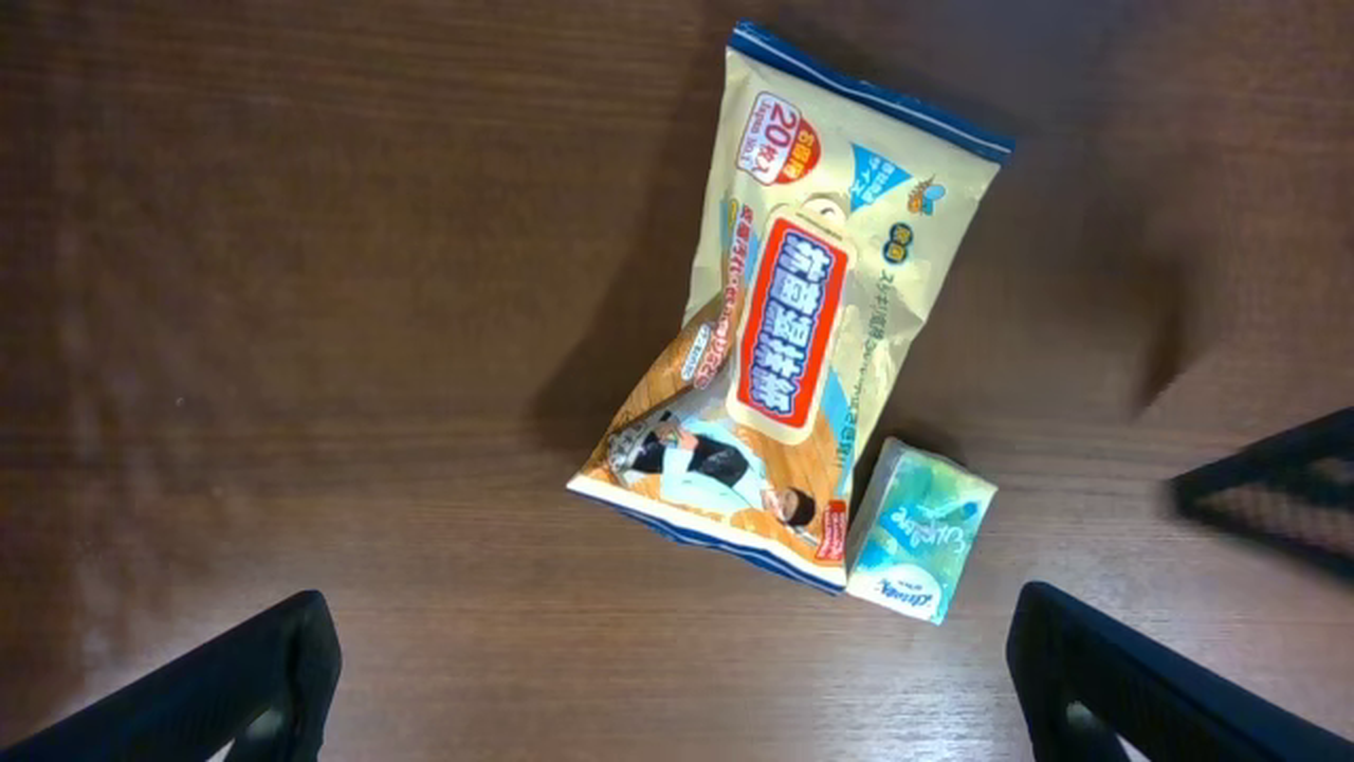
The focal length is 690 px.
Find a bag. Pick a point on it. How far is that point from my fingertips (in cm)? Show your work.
Where the fingertips would meet: pixel (674, 625), depth ~ 9.5 cm
Bag: pixel (815, 382), depth ~ 30.3 cm
Forward = object depth - fingertip depth = 30.3 - 9.5 = 20.8 cm
Right of the fingertips ~ 6.0 cm
Down from the fingertips ~ -3.4 cm
Straight-line distance = sqrt(forward**2 + right**2 + down**2) = sqrt(20.8**2 + 6.0**2 + (-3.4)**2) = 21.9 cm
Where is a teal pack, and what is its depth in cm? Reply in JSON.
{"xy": [923, 528], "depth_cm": 31.8}
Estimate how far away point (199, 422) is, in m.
0.314
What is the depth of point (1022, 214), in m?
0.338
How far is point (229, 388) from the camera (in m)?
0.314
